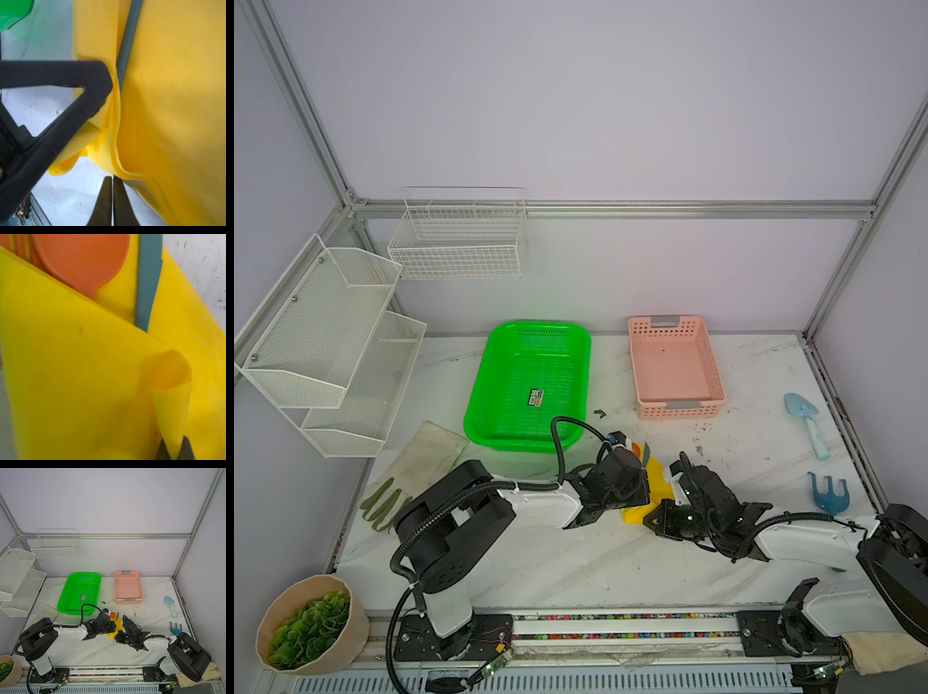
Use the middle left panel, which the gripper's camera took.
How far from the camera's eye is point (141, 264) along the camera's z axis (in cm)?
11.5

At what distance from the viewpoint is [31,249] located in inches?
3.96

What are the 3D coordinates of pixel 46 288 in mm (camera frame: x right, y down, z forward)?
(-24, -22, 96)

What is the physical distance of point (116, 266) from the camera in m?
0.107

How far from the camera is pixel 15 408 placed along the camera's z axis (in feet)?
0.331

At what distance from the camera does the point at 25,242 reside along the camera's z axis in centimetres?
10.1

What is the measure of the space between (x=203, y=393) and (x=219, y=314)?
5.0 cm

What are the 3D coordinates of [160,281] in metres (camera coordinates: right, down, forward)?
(0.026, -0.034, 0.120)

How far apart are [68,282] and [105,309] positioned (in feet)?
0.059

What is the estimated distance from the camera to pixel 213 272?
0.444ft

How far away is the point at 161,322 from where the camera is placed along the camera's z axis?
0.397 feet

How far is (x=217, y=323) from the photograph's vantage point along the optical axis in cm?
13.7

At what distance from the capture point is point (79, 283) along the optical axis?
104 millimetres

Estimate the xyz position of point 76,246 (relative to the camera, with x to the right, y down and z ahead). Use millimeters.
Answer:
(-15, -41, 102)

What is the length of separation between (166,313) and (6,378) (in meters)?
0.076

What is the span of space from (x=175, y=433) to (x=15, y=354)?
0.066 m

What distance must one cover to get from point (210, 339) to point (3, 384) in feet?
0.346

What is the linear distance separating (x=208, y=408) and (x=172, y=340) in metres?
0.048
